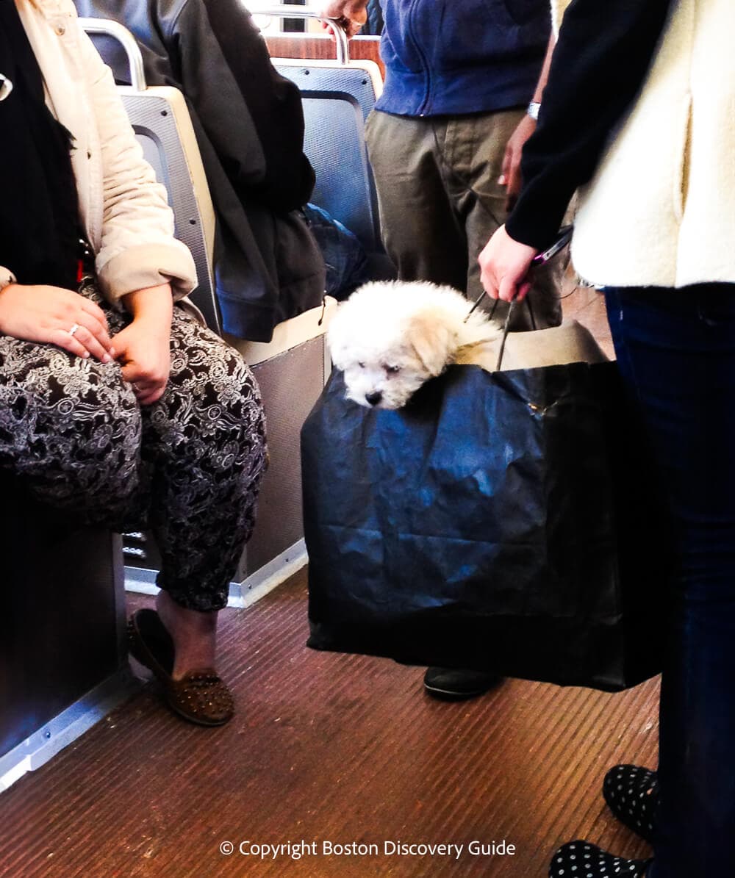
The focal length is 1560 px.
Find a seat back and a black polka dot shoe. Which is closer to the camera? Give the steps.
Seat back: at (170, 161), depth ≈ 259.3 cm
Black polka dot shoe: at (632, 797), depth ≈ 215.8 cm
Compare the depths: 215.8 < 259.3
Closer to the camera: black polka dot shoe
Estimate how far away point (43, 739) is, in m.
2.303
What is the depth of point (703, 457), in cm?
172.0
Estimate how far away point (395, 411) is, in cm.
190.8
